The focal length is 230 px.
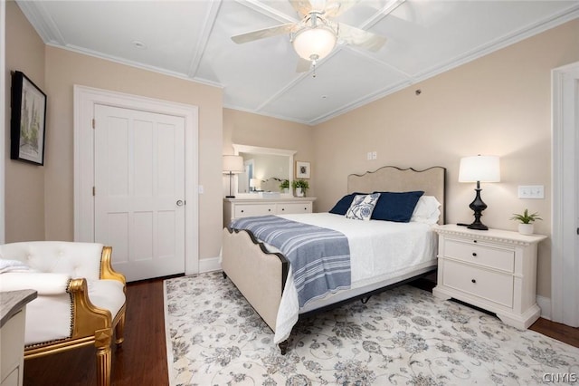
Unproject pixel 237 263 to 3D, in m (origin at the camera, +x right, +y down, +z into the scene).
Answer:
(-0.51, 0.68, 2.29)

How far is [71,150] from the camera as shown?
241cm

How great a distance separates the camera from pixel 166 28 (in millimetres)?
2086

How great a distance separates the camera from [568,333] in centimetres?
179

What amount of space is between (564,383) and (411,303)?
1014mm

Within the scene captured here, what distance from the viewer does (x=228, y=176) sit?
157 inches

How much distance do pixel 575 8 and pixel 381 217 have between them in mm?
2284

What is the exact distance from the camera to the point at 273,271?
1606 millimetres

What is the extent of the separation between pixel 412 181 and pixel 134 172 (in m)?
3.40

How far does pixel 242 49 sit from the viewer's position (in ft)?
7.79

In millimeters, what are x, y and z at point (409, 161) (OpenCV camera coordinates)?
(1601, -417, 3129)

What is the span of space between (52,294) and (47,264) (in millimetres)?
624

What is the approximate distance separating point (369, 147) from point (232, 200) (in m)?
2.26

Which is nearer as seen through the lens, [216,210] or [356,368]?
[356,368]

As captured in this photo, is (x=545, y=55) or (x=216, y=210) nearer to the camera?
(x=545, y=55)

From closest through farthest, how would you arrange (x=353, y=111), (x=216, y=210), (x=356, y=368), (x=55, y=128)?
1. (x=356, y=368)
2. (x=55, y=128)
3. (x=216, y=210)
4. (x=353, y=111)

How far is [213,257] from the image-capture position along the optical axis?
10.5 ft

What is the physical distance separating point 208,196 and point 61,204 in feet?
4.75

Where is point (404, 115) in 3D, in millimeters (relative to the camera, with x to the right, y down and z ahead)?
(1558, -1045, 3164)

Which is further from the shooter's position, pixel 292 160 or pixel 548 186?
pixel 292 160

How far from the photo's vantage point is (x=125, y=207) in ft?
8.86

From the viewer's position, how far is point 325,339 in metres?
1.73

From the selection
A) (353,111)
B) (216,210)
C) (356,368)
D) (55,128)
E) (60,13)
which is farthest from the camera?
(353,111)
